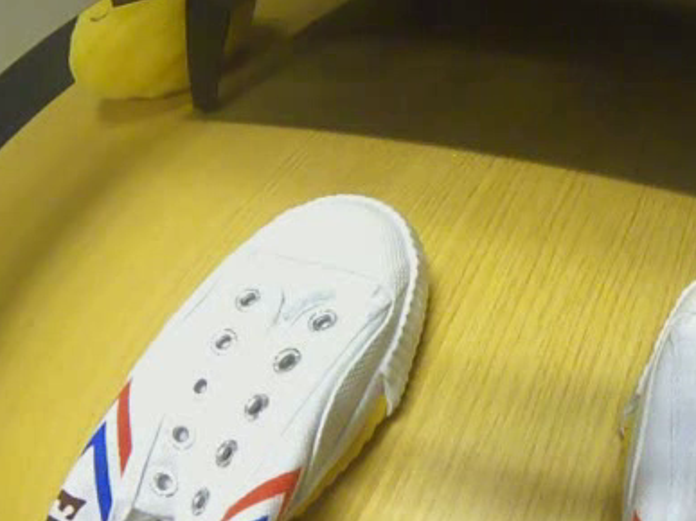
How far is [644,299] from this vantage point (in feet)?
0.558

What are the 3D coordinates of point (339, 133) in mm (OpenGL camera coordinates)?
(-9, 70, -285)

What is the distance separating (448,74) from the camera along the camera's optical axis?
11.90 inches

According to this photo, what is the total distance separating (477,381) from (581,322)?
0.135 ft

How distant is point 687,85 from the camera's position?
25.3 centimetres

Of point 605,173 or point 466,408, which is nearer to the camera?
point 466,408

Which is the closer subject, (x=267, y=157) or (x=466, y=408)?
(x=466, y=408)

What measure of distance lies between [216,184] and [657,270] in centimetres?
21.3

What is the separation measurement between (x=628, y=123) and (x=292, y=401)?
205 mm

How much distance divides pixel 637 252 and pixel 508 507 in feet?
0.371

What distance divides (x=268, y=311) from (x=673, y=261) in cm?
13.9

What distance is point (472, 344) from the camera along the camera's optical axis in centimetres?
17.8

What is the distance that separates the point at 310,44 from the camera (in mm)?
381

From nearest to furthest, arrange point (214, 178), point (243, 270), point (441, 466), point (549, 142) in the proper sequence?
point (441, 466) → point (243, 270) → point (549, 142) → point (214, 178)

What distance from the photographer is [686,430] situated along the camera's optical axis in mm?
112

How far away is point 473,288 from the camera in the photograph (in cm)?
19.4

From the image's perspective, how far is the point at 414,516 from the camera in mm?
145

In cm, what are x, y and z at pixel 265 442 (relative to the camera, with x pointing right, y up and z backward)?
(-2.3, -4.7, -13.4)

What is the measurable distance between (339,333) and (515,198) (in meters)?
0.107

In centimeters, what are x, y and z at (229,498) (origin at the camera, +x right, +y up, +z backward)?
(-3.4, -5.9, -12.7)

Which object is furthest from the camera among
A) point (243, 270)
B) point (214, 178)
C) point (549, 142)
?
point (214, 178)

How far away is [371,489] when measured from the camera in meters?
0.155

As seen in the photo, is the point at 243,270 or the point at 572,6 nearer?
the point at 243,270
